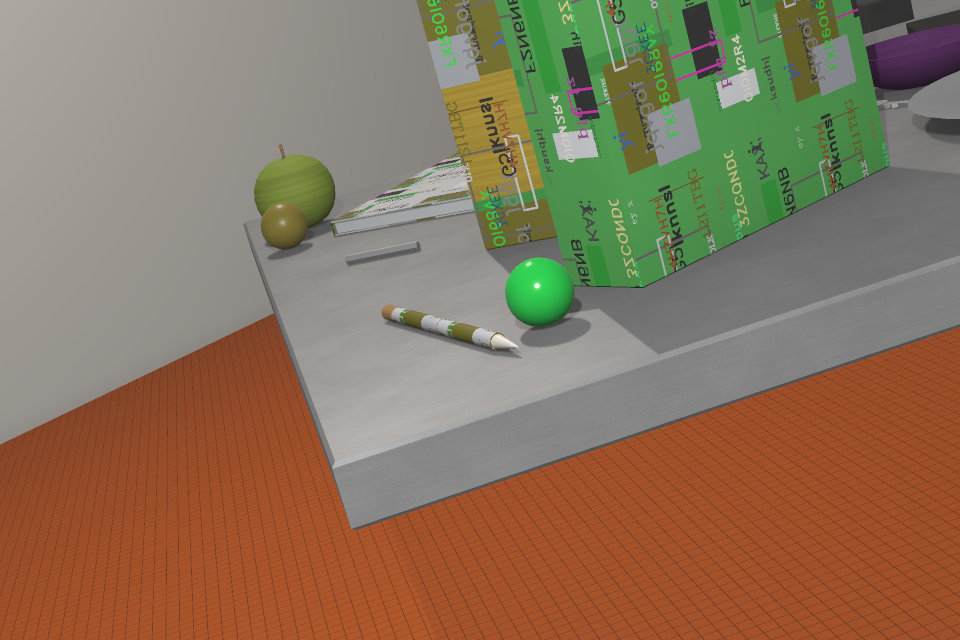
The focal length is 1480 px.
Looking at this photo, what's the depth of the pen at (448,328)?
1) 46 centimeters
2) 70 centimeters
2
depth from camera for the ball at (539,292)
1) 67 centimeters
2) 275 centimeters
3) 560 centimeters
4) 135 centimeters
1
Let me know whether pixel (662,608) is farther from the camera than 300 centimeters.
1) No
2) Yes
1
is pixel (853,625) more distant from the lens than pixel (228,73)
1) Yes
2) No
2
